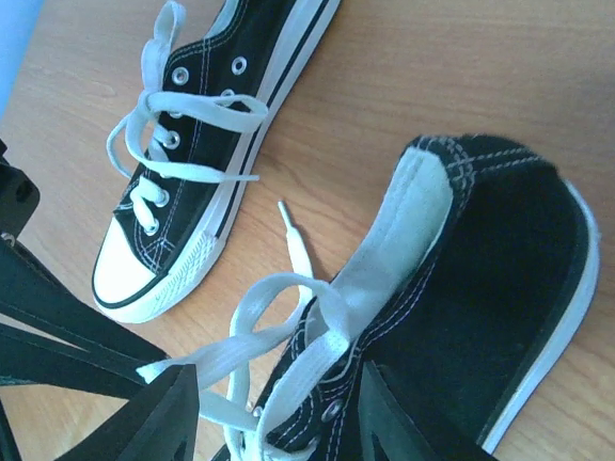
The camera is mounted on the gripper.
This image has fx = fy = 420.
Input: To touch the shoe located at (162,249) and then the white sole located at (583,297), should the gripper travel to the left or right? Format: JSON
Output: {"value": "right"}
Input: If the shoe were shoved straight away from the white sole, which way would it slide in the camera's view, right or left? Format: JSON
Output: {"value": "left"}
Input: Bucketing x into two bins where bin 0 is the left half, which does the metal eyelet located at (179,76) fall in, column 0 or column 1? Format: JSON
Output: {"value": "column 0"}
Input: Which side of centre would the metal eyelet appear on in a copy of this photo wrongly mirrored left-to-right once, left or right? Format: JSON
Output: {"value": "right"}
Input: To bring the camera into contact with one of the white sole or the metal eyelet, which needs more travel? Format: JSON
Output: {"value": "the metal eyelet"}
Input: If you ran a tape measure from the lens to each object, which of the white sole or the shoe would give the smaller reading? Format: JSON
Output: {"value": "the white sole"}
